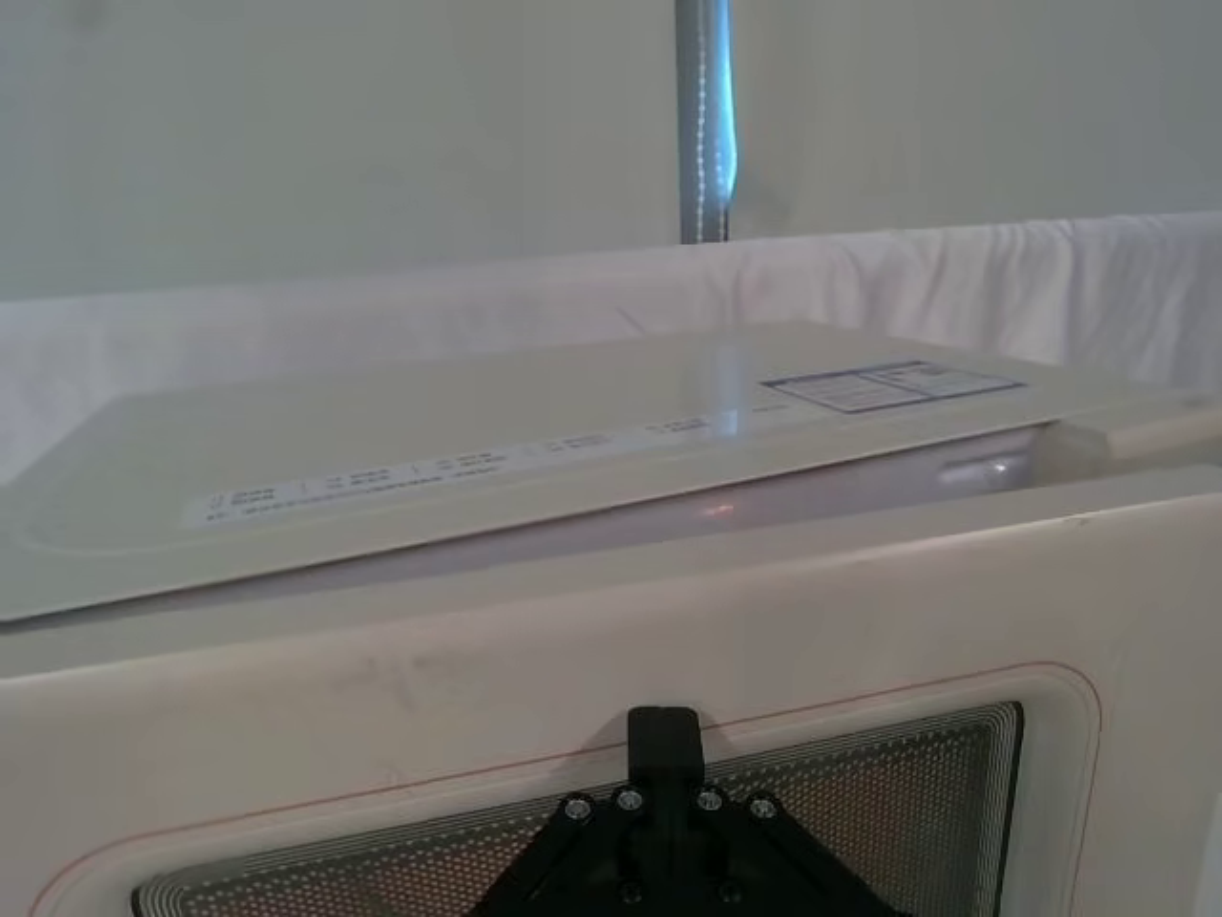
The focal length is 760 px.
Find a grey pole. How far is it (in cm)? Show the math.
Position in the image: (705, 115)
Edge pixels: (679, 122), (736, 121)
Span in pixels = √((736 − 679)² + (122 − 121)²) = 57 px
Physical span ≈ 6.2 cm
Depth = focal length × physical span / span in pixels = 760 × 6.2 / 57 = 82.7 cm
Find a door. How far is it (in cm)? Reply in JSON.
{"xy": [575, 631], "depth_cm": 16.9}
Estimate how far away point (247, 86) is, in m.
0.65
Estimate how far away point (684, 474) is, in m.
0.23
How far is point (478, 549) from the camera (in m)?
0.19
